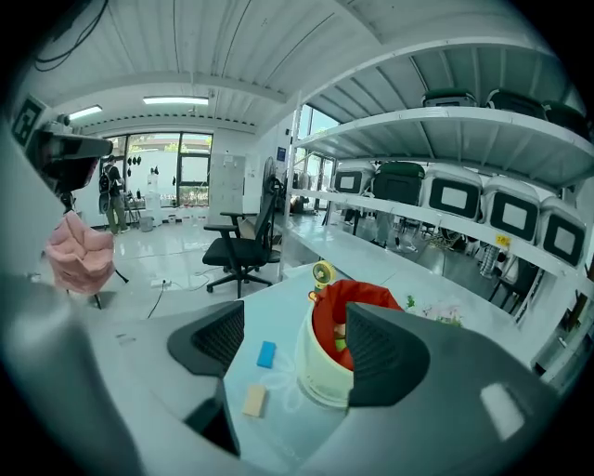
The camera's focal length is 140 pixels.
Give the depth of point (377, 155) relative to the camera. Answer in m. Round it. Number only.

1.0

Can you tell how far point (309, 203) is from the camera in m? Round it. Number only.

5.2

Camera-to-point (260, 284) range in m? Round it. Number only.

1.4

Which is more close to camera, point (244, 124) or point (264, 329)?

point (264, 329)

Compared with point (234, 117), is the blue block at (266, 353) farther from the camera? Yes or no?

no

